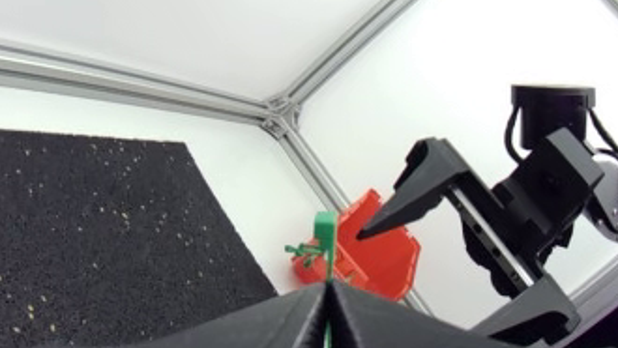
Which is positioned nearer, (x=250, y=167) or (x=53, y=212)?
(x=53, y=212)

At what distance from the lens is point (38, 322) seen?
262 millimetres

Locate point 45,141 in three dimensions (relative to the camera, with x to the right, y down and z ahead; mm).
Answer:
(-278, -35, 386)

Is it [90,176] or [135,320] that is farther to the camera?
[90,176]

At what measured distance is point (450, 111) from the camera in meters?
0.818

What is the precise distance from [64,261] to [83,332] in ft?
0.220

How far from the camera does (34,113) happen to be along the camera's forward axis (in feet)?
1.356

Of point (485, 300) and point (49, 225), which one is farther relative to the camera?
point (485, 300)

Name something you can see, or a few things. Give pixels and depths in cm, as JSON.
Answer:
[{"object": "white desk", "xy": [27, 107], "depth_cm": 40.7}, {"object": "red box", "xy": [379, 253], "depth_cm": 76.1}]

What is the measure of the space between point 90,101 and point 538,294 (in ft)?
1.793

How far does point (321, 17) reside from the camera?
783mm

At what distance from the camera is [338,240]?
784mm

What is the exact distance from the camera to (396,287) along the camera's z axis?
0.611m

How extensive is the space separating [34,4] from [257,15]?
1.227ft

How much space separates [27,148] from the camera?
0.359 meters

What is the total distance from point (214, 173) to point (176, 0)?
265mm

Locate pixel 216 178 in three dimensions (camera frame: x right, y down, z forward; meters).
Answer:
(-0.142, 0.007, 0.638)

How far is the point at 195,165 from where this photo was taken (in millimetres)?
593
